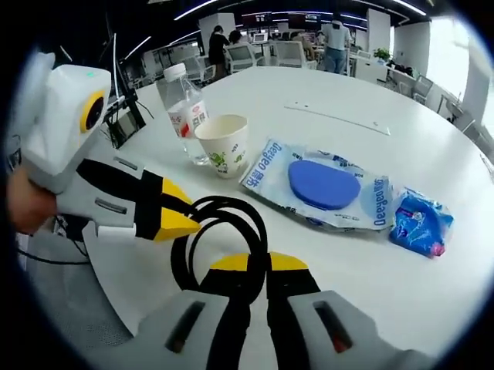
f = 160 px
| the bottle located at (184, 103) depth from viewpoint (m) | 0.19 |
| the cup located at (225, 153) est. width (m) | 0.06 |
| d(the cup located at (225, 153), the bottle located at (184, 103)) (m) | 0.10 |
